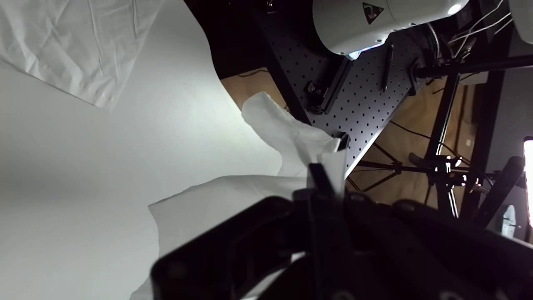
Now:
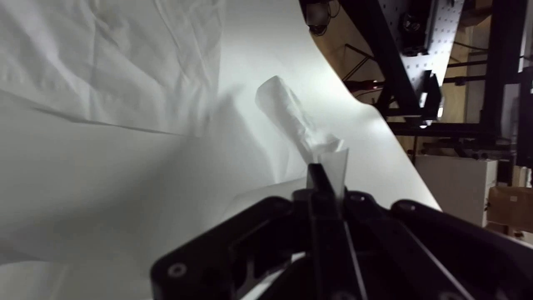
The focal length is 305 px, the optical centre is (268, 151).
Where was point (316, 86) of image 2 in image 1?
[214, 109]
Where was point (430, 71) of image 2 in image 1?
[344, 133]
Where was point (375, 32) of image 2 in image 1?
[283, 89]
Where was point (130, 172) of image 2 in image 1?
[43, 110]
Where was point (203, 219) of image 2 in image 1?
[86, 159]
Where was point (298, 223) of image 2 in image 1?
on the gripper
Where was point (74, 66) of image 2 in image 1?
[30, 45]
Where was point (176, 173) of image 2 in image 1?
[75, 123]
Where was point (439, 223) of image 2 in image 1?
on the gripper
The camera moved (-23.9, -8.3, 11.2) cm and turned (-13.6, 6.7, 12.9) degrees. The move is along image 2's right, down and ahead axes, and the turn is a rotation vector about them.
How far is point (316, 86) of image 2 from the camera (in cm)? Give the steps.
Same point in image 1: (214, 109)
Lens distortion: small
Corrected for the turn = (214, 109) rotated by (13.6, -6.7, -12.9) degrees = (154, 48)
Disparity in x = 154 − 316 = -162 px
Pixels from centre = 154 − 268 = -114 px
Depth = (focal length × move right − pixels from centre × move ahead) ÷ disparity = (305 × (-23.9) − (-114) × 11.2) ÷ (-162) = (-7289.5 − (-1276.8)) ÷ (-162) = -6012.7 ÷ (-162) = 37.1 cm
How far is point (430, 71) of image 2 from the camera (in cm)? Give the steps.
Same point in image 1: (344, 133)
Lens distortion: small
Corrected for the turn = (344, 133) rotated by (13.6, -6.7, -12.9) degrees = (296, 46)
Disparity in x = 296 − 430 = -134 px
Pixels from centre = 296 − 268 = 28 px
Depth = (focal length × move right − pixels from centre × move ahead) ÷ disparity = (305 × (-23.9) − 28 × 11.2) ÷ (-134) = (-7289.5 − 313.6) ÷ (-134) = -7603.1 ÷ (-134) = 56.7 cm
